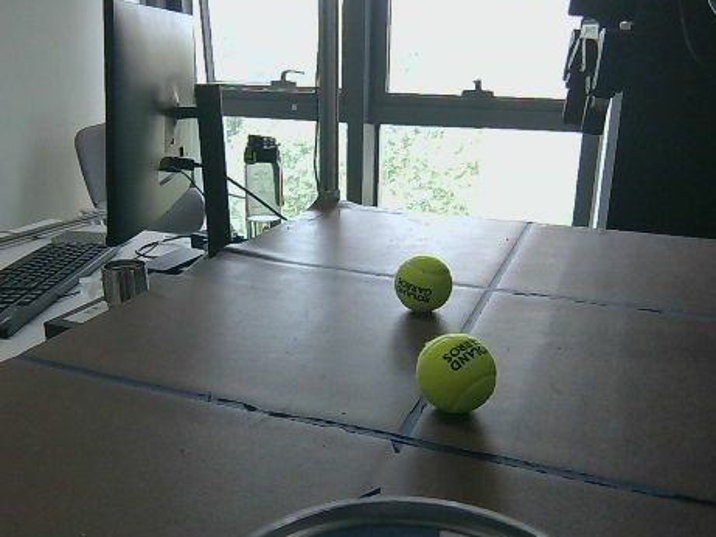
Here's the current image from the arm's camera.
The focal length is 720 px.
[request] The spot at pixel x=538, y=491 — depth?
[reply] 0.509 m
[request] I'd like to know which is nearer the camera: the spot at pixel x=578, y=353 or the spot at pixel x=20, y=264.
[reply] the spot at pixel x=578, y=353
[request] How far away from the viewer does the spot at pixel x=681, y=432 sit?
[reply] 0.592 m
